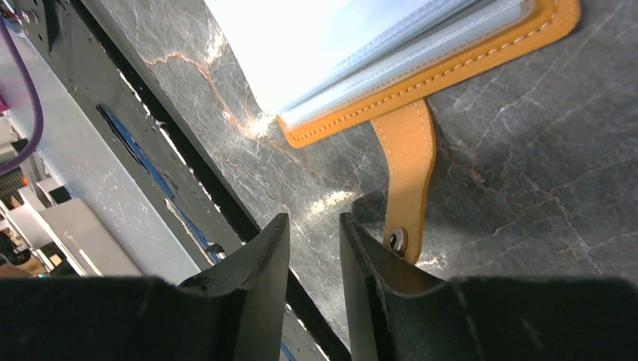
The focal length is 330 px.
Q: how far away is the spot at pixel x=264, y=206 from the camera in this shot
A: ~19.5 cm.
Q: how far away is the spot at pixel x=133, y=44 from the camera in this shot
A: ~19.9 cm.
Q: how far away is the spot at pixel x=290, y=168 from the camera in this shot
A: ~16.2 cm.
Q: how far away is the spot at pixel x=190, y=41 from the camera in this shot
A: ~16.2 cm.
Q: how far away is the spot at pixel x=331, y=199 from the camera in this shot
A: ~15.4 cm.
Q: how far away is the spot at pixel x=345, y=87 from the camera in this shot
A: ~10.6 cm.
